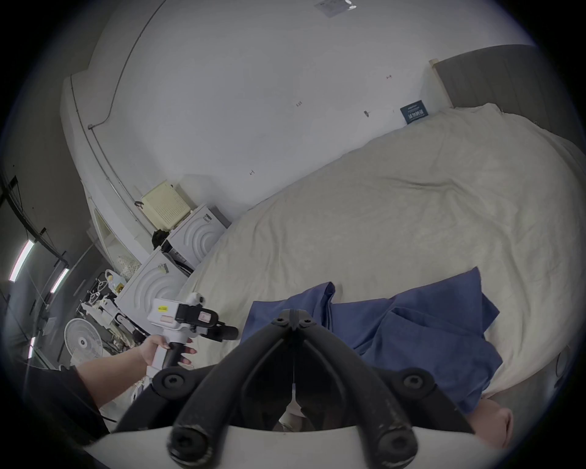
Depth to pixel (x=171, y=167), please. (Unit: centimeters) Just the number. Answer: 152
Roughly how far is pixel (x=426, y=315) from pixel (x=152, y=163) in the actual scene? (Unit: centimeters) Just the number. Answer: 251
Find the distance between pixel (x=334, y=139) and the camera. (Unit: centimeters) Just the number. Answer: 103
